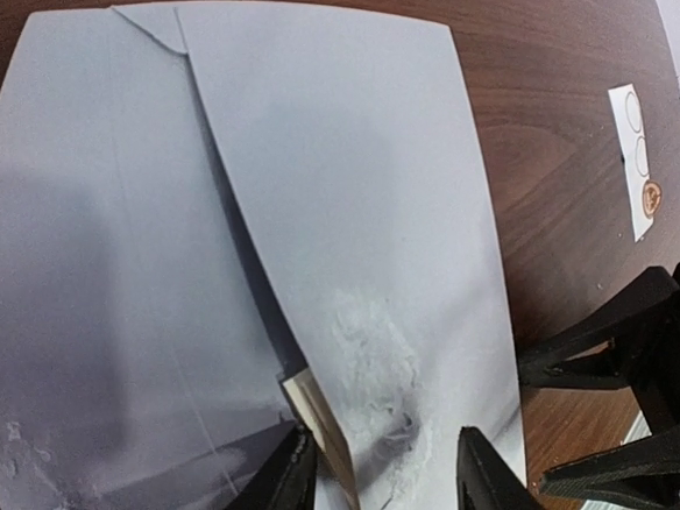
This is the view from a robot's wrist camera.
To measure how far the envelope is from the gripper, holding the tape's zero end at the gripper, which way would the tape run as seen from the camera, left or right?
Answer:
left
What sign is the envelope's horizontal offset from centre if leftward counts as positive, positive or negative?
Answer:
positive
